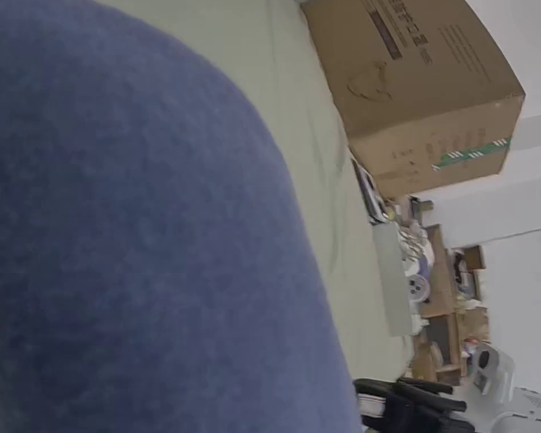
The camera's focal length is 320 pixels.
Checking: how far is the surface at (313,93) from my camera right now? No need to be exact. About 62 centimetres.
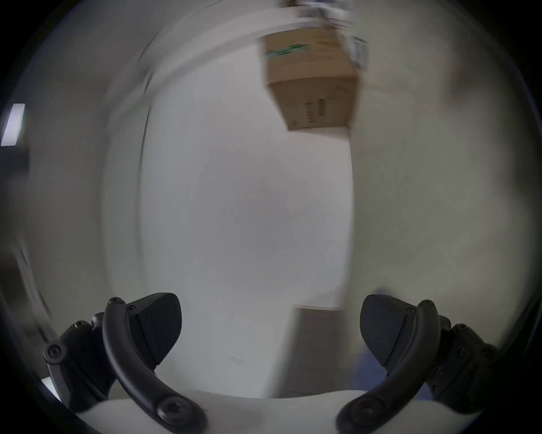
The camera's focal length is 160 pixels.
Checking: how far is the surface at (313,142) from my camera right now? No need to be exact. About 116 centimetres.
